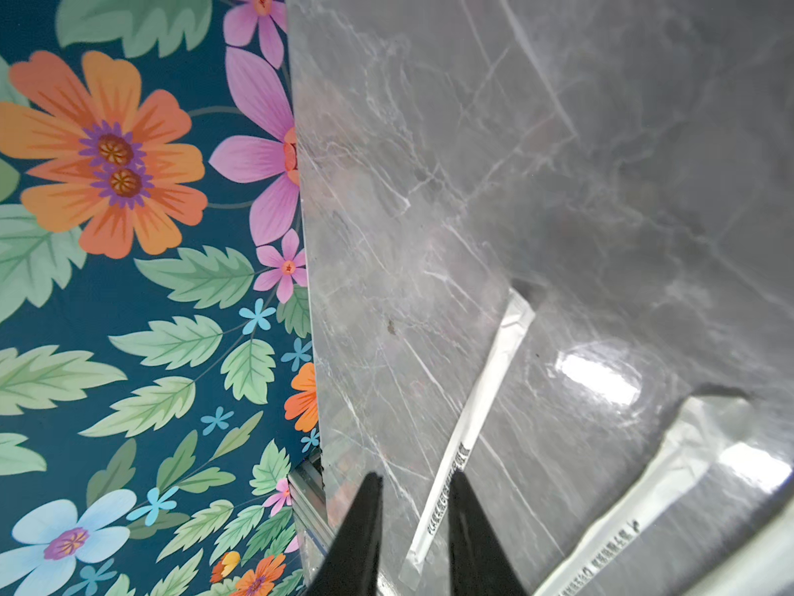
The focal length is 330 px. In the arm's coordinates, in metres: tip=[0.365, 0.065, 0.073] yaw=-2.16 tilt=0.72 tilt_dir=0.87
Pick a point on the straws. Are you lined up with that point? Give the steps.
Straws: pixel (480, 398)
Spot straight below the gripper: (513, 387)
Offset right in the picture: about -0.015 m
Offset up in the picture: about -0.014 m
Picture right, in the arm's axes = (cos(yaw), sin(yaw)) = (cos(-2.16), sin(-2.16)) = (-0.556, -0.831)
Picture up, in the arm's axes = (-sin(yaw), cos(yaw)) = (0.831, -0.556)
Move = offset right * picture right + offset up * picture up = -0.015 * (-0.556, -0.831) + (-0.014) * (0.831, -0.556) = (-0.003, 0.020) m
New position = tip + move = (0.365, 0.065) + (-0.003, 0.020) = (0.362, 0.085) m
Length of the move = sqrt((-0.003)^2 + 0.020^2) = 0.02022 m
Lined up (within 0.02 m)? 0.02022 >= 0.02, so no
